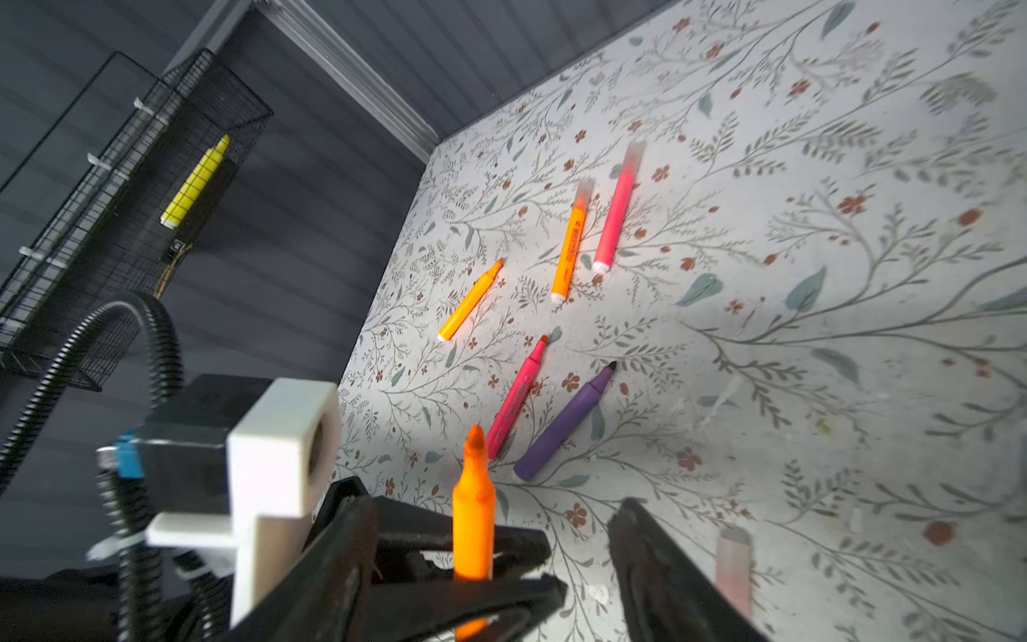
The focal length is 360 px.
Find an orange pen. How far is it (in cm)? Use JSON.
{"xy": [483, 284], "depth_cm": 43.6}
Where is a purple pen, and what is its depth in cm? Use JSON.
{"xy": [575, 411], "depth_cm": 28.6}
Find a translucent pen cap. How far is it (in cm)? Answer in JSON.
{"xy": [583, 197], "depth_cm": 38.0}
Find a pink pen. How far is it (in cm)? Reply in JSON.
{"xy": [622, 195], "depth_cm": 34.1}
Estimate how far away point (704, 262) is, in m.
0.27
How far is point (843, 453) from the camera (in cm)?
18.5
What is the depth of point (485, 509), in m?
0.12
